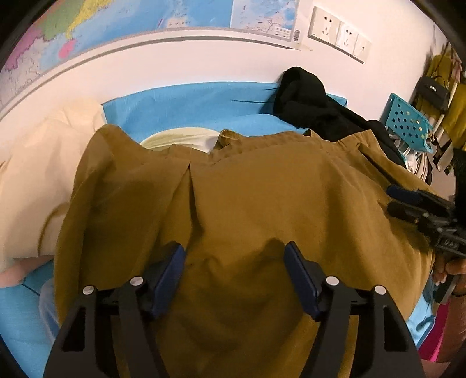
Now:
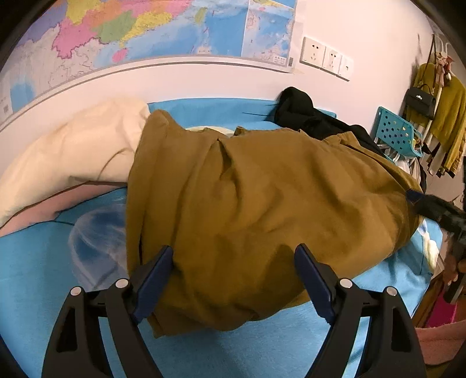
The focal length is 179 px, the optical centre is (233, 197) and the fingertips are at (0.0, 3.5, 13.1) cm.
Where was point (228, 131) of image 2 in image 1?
[210, 135]
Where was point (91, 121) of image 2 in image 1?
[28, 157]
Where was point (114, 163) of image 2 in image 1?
[52, 231]
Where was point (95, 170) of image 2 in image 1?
[30, 244]
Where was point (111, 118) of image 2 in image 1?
[48, 147]
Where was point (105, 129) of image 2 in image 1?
[37, 173]
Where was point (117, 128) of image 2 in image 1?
[50, 170]
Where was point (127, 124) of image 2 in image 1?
[66, 154]
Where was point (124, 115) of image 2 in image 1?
[62, 141]
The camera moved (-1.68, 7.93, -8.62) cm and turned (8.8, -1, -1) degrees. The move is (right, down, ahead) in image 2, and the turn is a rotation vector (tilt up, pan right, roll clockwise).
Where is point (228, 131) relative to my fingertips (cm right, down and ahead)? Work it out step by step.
Match in image 1: (210, 135)
Lens distortion: small
With the camera's turn undone = (210, 135) rotated by (-8.8, 1, 1) degrees = (215, 164)
Disparity in y = 164 - 131 = 33 px
Pixels from centre = 164 - 197 = -33 px
Depth = (focal length × move down - pixels from centre × move ahead) / disparity = (179 × 7.93 - (-33) × (-8.62)) / 33 = (1419.47 - 284.46) / 33 = 1135.01 / 33 = 34.4 cm
Right of the camera ≈ -0.9 cm
Down from the camera ≈ -13.2 cm
From the fingertips = (right, down, depth) - fingertips = (-0.9, -13.2, 34.4) - (0.0, 3.5, 13.1) = (-0.9, -16.7, 21.3) cm
Between the fingers? no
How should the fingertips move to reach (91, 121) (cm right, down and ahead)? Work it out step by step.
Match in image 1: (28, 157)
Lens distortion: too large to triangulate
Depth by eye ≈ 18.9 cm
Right of the camera ≈ -21.4 cm
Down from the camera ≈ -11.4 cm
From the fingertips = (right, down, depth) - fingertips = (-21.4, -11.4, 18.9) - (0.0, 3.5, 13.1) = (-21.4, -14.9, 5.8) cm
Between the fingers? no
